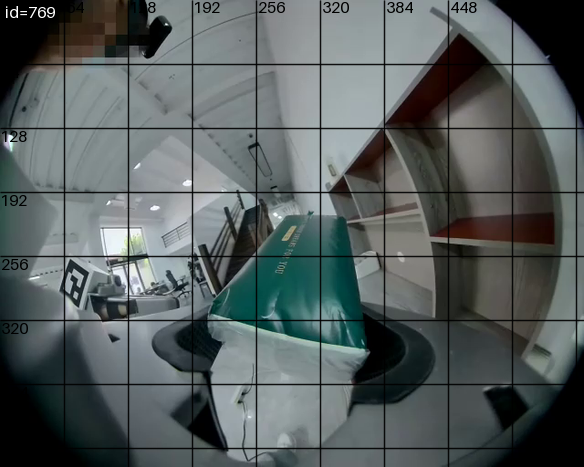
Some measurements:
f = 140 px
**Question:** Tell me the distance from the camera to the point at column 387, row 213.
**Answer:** Looks like 38 cm.

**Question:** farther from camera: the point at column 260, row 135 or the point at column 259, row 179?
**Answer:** The point at column 259, row 179 is farther.

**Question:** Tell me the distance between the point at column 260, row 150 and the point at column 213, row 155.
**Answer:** The distance is about 81 cm.

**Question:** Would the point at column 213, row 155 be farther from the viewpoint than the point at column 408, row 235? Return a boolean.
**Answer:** true

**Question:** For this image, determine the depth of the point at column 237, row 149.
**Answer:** Approximately 228 cm.

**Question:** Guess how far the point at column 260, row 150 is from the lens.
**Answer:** About 208 cm.

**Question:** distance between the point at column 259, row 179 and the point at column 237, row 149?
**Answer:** My estimate is 162 cm.

